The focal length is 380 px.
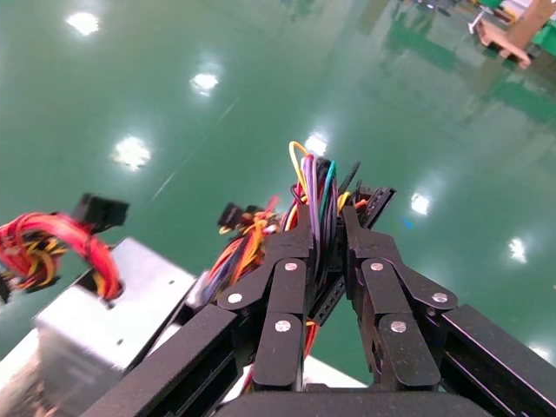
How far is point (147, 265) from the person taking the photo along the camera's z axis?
0.880ft

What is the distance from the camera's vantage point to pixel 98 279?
0.246 metres

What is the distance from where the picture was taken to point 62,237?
24.3cm

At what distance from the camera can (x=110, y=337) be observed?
22.9 cm

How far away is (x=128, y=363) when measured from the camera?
22.3 centimetres

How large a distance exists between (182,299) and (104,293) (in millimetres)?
49

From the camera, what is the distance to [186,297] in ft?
0.873

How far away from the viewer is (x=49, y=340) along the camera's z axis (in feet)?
0.773

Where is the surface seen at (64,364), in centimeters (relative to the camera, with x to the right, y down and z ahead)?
(-13.5, 9.9, 24.7)

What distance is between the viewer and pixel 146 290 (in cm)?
25.6

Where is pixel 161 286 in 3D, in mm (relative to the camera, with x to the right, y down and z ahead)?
(-79, 53, 262)

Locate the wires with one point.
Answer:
(313, 187)
